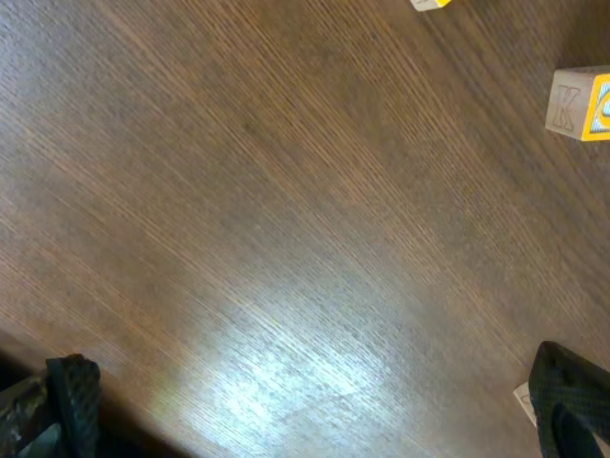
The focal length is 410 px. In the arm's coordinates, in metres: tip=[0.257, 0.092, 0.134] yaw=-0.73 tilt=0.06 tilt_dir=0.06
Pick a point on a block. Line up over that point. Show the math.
Block: pixel (601, 96)
Spot straight below the gripper: (290, 184)
Error right in the picture ≈ 0.142 m
Error up in the picture ≈ 0.051 m
Picture right, in the arm's axes = (cos(yaw), sin(yaw)) = (cos(-0.73), sin(-0.73)) = (0.745, -0.667)
Picture up, in the arm's axes = (-sin(yaw), cos(yaw)) = (0.667, 0.745)
Move = error right × picture right + error up × picture up = 0.142 × (0.745, -0.667) + 0.051 × (0.667, 0.745) = (0.140, -0.057) m
Target = tip + move = (0.257, 0.092) + (0.140, -0.057) = (0.397, 0.035) m
Distance to move = √(0.140² + (-0.057)²) = 0.151 m
Lined up before moving (within 0.02 m)? 0.151 ≥ 0.02, so no
